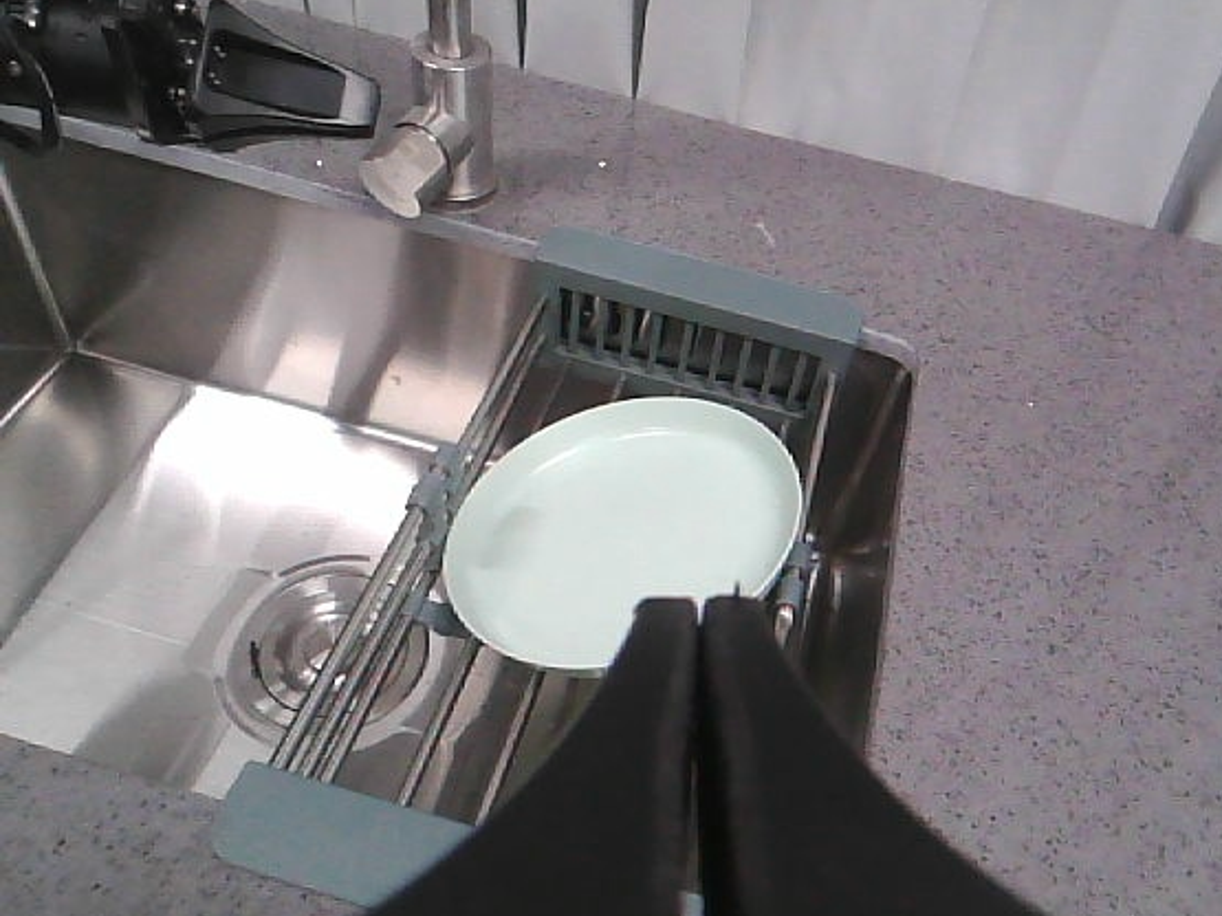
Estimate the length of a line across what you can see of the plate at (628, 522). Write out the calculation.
Actual size ≈ 17.9 cm
Opposite edges: (455, 605), (785, 448)
Apparent size = √((785 − 455)² + (605 − 448)²) = 365 px
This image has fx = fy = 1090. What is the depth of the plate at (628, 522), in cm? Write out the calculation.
Distance from the camera = focal length × actual size ÷ apparent size = 1090 × 17.9 ÷ 365 = 53.5 cm
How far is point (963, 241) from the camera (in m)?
0.69
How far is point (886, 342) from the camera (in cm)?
61.8
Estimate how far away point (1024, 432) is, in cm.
58.0
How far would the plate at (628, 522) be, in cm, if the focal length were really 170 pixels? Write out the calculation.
Distance from the camera = focal length × actual size ÷ apparent size = 170 × 17.9 ÷ 365 = 8.3 cm
